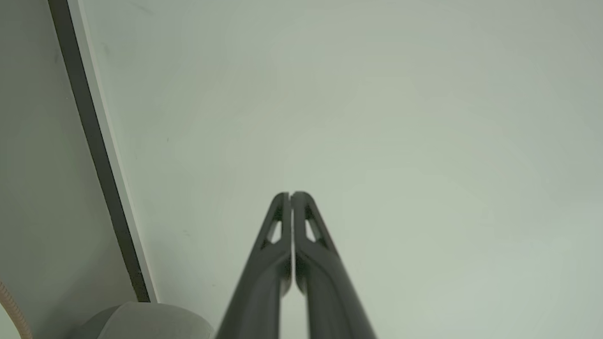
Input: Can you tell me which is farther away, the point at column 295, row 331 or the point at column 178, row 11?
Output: My answer is the point at column 295, row 331.
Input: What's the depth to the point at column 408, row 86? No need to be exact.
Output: Roughly 59 cm.
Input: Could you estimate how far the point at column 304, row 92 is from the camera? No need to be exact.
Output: It's roughly 59 cm from the lens.
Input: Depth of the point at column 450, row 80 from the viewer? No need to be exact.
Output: Approximately 58 cm.
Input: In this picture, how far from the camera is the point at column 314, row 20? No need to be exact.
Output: The depth is 54 cm.
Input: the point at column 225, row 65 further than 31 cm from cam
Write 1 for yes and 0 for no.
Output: 1
